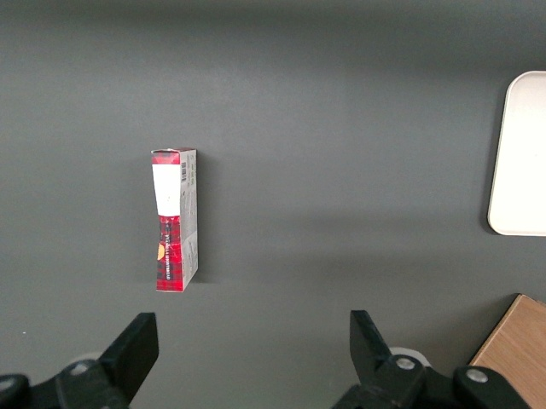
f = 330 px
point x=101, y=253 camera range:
55 cm
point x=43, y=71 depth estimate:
49 cm
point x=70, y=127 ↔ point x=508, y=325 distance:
78 cm
